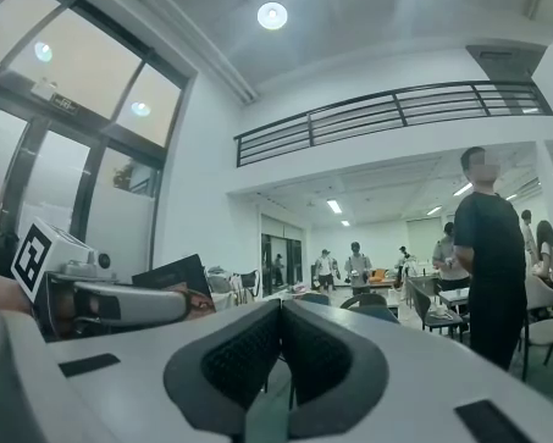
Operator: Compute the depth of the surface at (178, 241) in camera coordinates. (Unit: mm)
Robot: 2597 mm, roughly.
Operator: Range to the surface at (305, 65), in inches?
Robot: I'd estimate 132.7 in.
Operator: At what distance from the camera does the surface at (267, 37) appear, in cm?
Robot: Its depth is about 274.3 cm.
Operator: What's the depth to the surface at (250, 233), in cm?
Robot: It's about 418.6 cm away.
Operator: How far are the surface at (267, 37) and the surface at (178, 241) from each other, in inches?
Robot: 167.6 in
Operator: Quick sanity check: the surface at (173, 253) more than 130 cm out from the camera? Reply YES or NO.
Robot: YES
